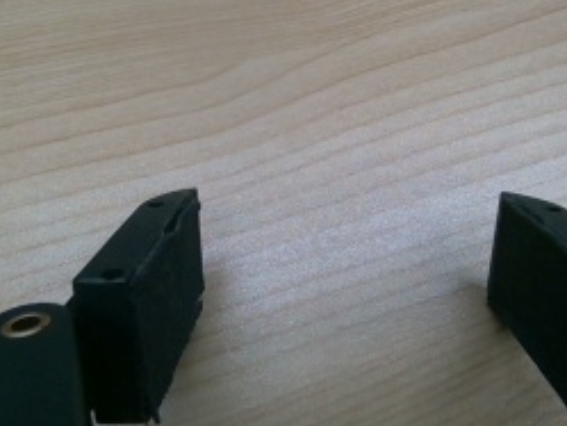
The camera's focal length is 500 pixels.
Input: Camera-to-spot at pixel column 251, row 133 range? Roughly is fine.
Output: 5 inches.
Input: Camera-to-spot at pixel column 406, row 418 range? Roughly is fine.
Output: 4 inches.
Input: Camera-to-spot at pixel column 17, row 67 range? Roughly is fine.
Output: 6 inches.
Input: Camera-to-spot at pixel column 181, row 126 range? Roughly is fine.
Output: 5 inches.
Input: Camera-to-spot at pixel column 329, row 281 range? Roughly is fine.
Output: 4 inches.
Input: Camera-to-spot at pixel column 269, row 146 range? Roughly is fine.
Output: 5 inches.
